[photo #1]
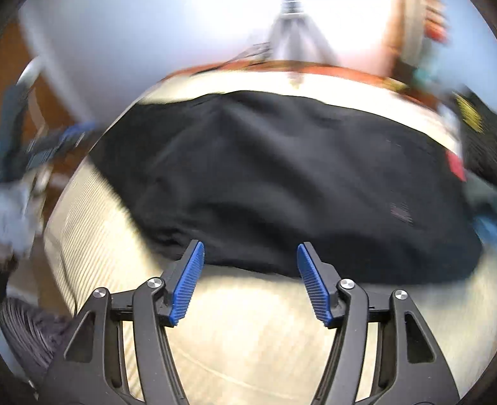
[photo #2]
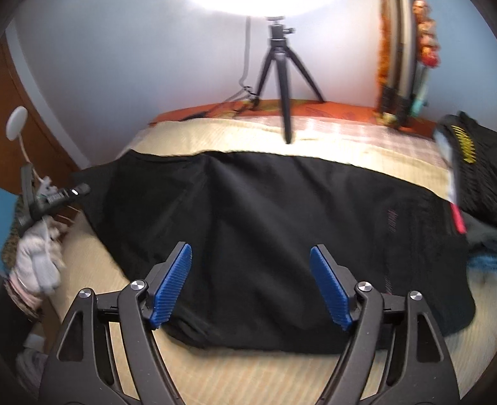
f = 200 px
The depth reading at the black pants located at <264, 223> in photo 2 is 22.5 centimeters.
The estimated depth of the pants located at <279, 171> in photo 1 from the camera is 18.9 centimeters.
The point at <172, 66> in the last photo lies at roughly 38.8 centimeters from the camera.
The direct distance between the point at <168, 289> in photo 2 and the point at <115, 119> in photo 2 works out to 86.0 centimeters.
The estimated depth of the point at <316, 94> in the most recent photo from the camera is 35.1 centimeters.
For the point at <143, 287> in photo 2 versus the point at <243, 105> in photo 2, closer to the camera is the point at <143, 287> in photo 2.
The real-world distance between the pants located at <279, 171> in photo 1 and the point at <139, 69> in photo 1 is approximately 74.2 centimeters.
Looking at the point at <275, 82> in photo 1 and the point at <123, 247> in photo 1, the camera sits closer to the point at <123, 247> in photo 1.
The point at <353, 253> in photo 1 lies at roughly 13.8 centimeters from the camera.
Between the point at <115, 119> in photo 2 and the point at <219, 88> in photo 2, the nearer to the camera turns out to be the point at <219, 88> in photo 2.
